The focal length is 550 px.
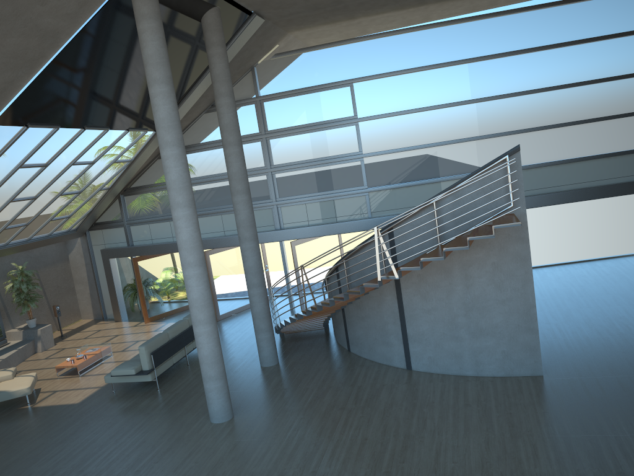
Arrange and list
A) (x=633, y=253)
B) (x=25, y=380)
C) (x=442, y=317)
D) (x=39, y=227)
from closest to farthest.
1. (x=442, y=317)
2. (x=25, y=380)
3. (x=39, y=227)
4. (x=633, y=253)

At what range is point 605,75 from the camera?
1311cm

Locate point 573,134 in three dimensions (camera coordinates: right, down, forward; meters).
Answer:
(6.23, -2.51, 13.36)

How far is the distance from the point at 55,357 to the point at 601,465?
12625 mm

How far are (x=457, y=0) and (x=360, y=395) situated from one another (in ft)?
31.3

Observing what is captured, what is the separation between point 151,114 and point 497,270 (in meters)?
8.43

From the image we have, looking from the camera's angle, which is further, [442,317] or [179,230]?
[442,317]

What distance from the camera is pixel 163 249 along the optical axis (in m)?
15.6

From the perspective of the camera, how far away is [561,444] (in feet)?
22.0

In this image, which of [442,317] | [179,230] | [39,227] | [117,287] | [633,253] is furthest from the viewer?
[117,287]

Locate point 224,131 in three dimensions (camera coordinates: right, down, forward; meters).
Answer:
(-1.75, -2.01, 10.39)

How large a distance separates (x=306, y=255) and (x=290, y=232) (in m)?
0.80

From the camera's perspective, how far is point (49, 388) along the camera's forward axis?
11664 mm

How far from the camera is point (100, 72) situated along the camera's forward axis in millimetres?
9580

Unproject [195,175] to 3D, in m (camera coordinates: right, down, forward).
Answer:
(-3.36, -1.72, 15.18)

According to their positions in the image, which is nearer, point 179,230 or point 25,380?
point 179,230

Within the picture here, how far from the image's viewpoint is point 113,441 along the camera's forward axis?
868 centimetres

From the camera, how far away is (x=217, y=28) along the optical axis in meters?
10.2

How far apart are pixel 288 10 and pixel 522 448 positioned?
31.0ft

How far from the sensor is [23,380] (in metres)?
11.1

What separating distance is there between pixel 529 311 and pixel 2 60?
8.59m

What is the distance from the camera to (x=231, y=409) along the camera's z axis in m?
8.90

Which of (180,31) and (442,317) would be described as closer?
(442,317)
